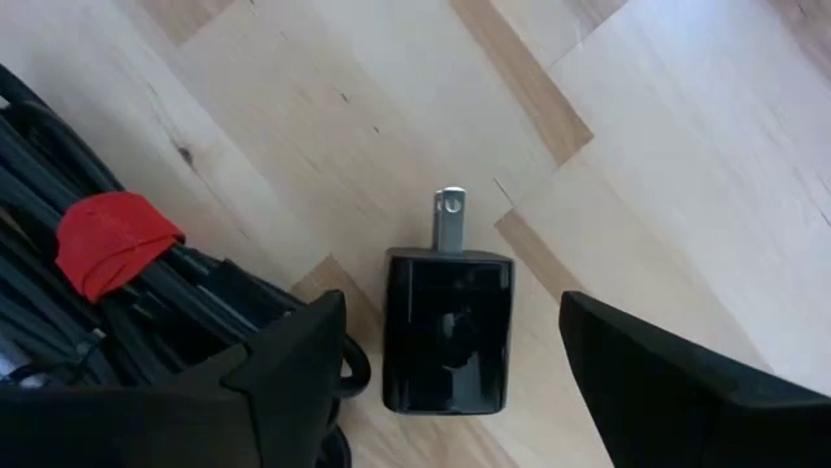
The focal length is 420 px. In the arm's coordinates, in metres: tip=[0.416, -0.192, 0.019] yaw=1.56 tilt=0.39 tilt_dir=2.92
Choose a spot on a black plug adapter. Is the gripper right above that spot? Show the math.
Black plug adapter: at (448, 281)
Going straight down, the gripper lands at: (457, 311)
Offset right in the image ≈ -0.004 m
Offset up in the image ≈ 0.008 m
Image right, in the arm's axes = (cos(yaw), sin(yaw)) = (cos(1.56), sin(1.56)) = (0.011, 1.000)
Image up, in the arm's axes = (-sin(yaw), cos(yaw)) = (-1.000, 0.011)
Move = offset right × image right + offset up × image up = -0.004 × (0.011, 1.000) + 0.008 × (-1.000, 0.011) = (-0.008, -0.004) m
New position = tip + move = (0.416, -0.192) + (-0.008, -0.004) = (0.408, -0.196) m
Length of the move = √((-0.008)² + (-0.004)²) = 0.009 m
Lined up (within 0.02 m)? 0.009 < 0.02, so yes
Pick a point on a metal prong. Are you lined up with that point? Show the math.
Metal prong: at (448, 203)
Going straight down, the gripper lands at: (457, 311)
Offset right in the image ≈ -0.002 m
Offset up in the image ≈ 0.028 m
Image right, in the arm's axes = (cos(yaw), sin(yaw)) = (cos(1.56), sin(1.56)) = (0.011, 1.000)
Image up, in the arm's axes = (-sin(yaw), cos(yaw)) = (-1.000, 0.011)
Move = offset right × image right + offset up × image up = -0.002 × (0.011, 1.000) + 0.028 × (-1.000, 0.011) = (-0.028, -0.002) m
New position = tip + move = (0.416, -0.192) + (-0.028, -0.002) = (0.388, -0.194) m
Length of the move = √((-0.028)² + (-0.002)²) = 0.028 m
Lined up (within 0.02 m)? 0.028 ≥ 0.02, so no
